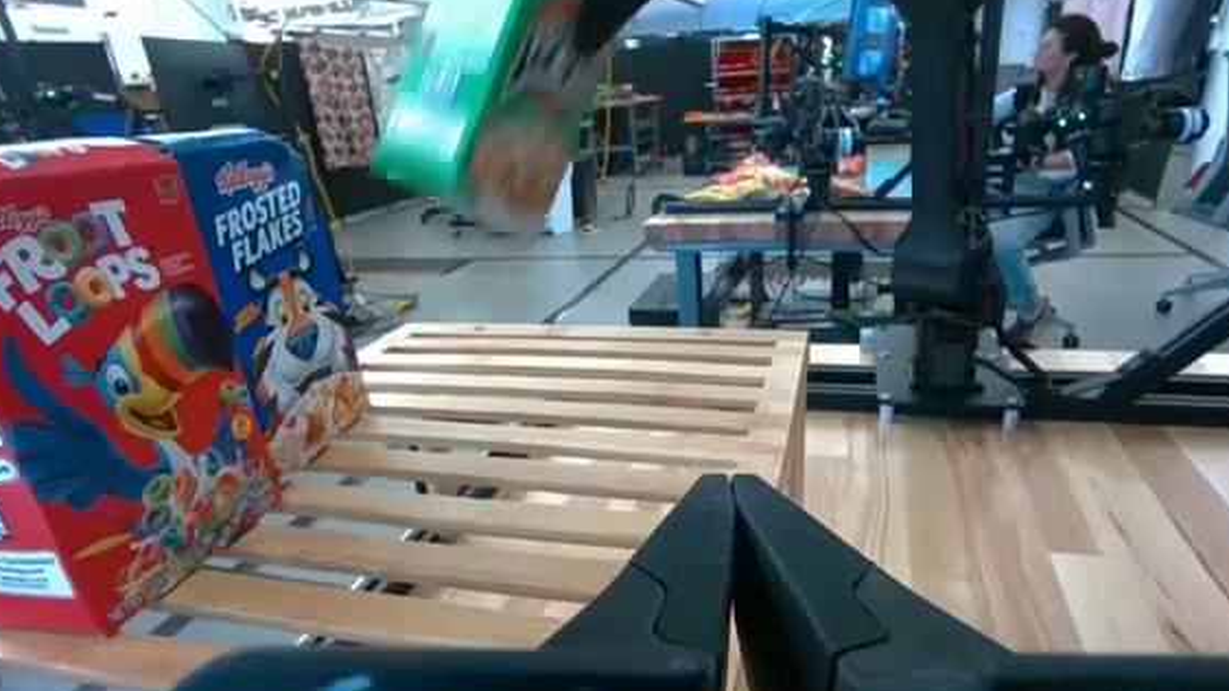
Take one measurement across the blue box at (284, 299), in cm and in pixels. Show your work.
Physical size ~ 12.0 cm
Endpoints: (216, 132), (338, 431)
Apparent size = sqrt((338 - 216)**2 + (431 - 132)**2) = 323 px
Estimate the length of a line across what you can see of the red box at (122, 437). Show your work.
Physical size ~ 13.3 cm
Endpoints: (122, 141), (122, 622)
Apparent size = 622 - 141 = 481 px
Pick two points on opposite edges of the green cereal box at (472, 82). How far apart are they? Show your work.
Physical size ~ 7.1 cm
Endpoints: (411, 60), (577, 120)
Apparent size = sqrt((577 - 411)**2 + (120 - 60)**2) = 177 px
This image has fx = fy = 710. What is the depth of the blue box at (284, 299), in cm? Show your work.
Depth = focal length * physical size / apparent size = 710 * 12.0 / 323 = 26.4 cm
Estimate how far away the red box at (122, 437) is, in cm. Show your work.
Depth = focal length * physical size / apparent size = 710 * 13.3 / 481 = 19.6 cm
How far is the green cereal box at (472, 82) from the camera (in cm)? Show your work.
Depth = focal length * physical size / apparent size = 710 * 7.1 / 177 = 28.5 cm
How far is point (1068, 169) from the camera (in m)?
1.671
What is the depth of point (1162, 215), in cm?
434.2
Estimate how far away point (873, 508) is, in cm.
52.7
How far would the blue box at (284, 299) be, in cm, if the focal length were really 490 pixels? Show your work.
Depth = focal length * physical size / apparent size = 490 * 12.0 / 323 = 18.2 cm
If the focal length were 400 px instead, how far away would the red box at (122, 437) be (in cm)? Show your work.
Depth = focal length * physical size / apparent size = 400 * 13.3 / 481 = 11.1 cm
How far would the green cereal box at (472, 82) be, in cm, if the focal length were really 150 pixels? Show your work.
Depth = focal length * physical size / apparent size = 150 * 7.1 / 177 = 6.0 cm
